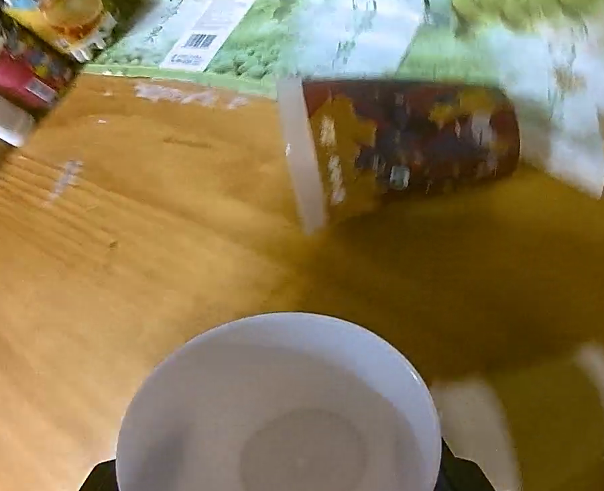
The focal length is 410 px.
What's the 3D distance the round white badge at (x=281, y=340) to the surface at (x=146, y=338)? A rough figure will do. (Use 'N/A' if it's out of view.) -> N/A
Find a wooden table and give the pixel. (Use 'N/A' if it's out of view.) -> (x=121, y=282)
